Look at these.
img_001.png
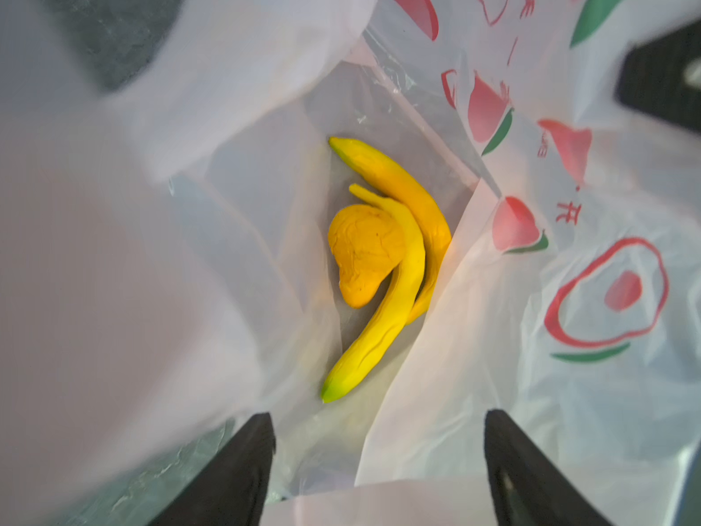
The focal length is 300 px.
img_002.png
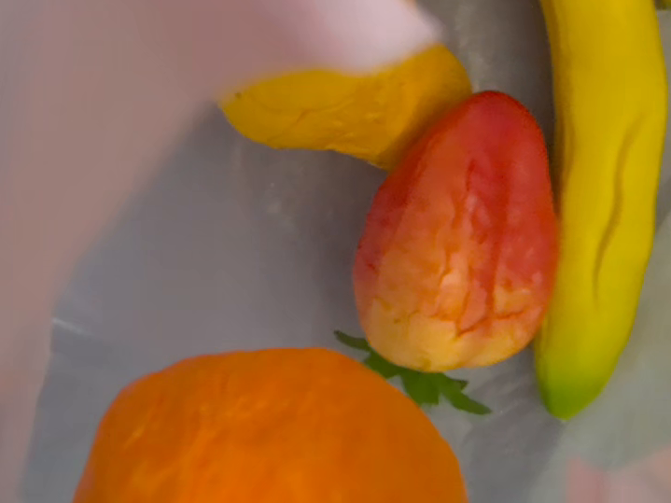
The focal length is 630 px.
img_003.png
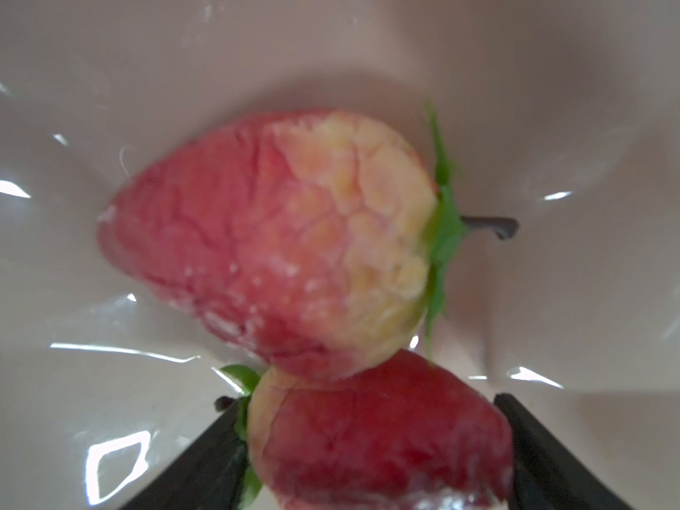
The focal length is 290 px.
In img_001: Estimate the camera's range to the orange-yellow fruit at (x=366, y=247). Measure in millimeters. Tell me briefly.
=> The depth is 246 millimeters.
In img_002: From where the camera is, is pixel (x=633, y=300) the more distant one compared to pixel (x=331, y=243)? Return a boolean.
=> false
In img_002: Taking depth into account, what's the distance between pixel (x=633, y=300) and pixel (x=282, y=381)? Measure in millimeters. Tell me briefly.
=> About 137 millimeters, straight-line.
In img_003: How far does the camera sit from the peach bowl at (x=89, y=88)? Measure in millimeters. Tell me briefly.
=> About 67 millimeters from the camera.
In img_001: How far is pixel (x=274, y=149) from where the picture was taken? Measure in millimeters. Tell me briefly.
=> The camera is 287 millimeters from pixel (x=274, y=149).
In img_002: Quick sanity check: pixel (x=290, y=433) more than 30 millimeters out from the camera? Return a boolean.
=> true
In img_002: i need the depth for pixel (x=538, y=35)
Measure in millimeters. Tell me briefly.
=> Approximately 199 millimeters.
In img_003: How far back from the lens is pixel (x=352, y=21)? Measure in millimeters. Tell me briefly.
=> About 62 millimeters from the camera.
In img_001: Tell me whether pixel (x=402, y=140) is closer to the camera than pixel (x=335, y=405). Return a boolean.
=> false
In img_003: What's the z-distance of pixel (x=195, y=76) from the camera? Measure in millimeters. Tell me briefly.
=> About 66 millimeters from the camera.
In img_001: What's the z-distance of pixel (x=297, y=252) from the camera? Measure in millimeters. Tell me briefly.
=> About 283 millimeters from the camera.
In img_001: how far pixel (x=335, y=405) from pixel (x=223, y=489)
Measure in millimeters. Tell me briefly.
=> Estimated: 222 millimeters.
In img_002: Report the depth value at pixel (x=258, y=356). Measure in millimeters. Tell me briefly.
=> Somewhere near 87 millimeters.
